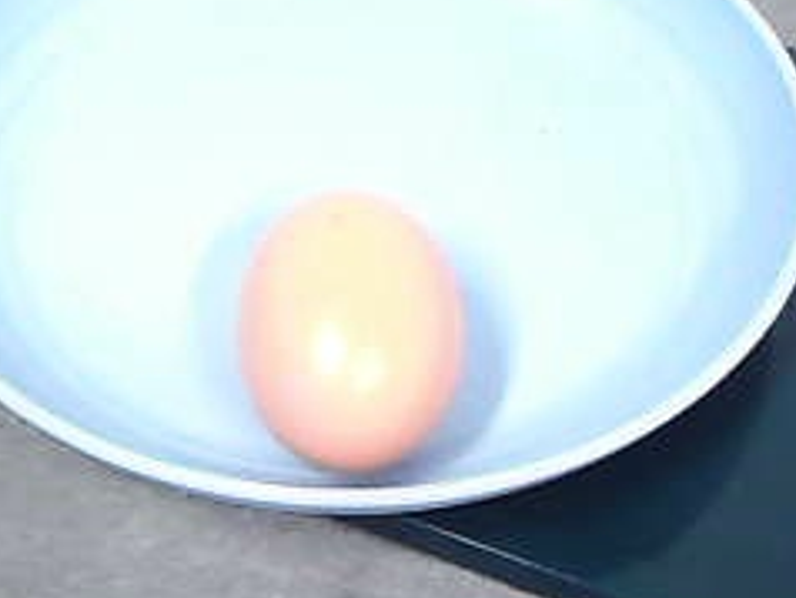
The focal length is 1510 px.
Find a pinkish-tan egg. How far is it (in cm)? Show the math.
Pixel: (349, 292)
Endpoints: (352, 195), (352, 472)
Span in pixels = 472 - 195 = 277 px
True span ≈ 5.3 cm
Depth = focal length × true span / span in pixels = 1510 × 5.3 / 277 = 28.9 cm
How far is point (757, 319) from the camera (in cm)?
28.8
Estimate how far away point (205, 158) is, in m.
0.351
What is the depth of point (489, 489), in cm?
26.3
